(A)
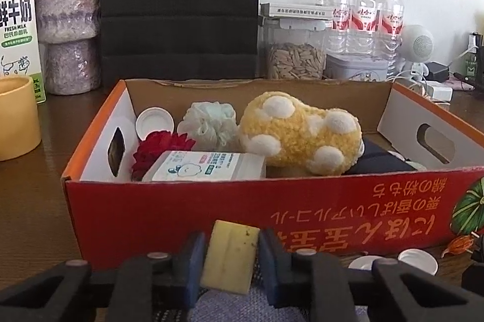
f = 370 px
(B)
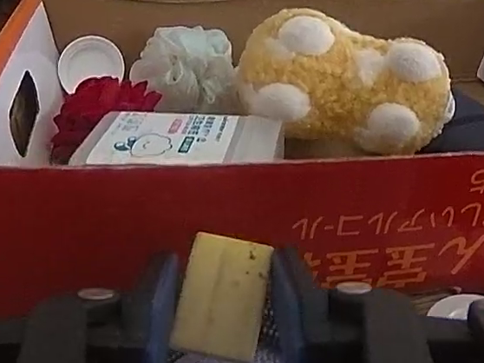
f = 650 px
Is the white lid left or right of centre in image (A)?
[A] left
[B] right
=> [A]
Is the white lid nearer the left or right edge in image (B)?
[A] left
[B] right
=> [A]
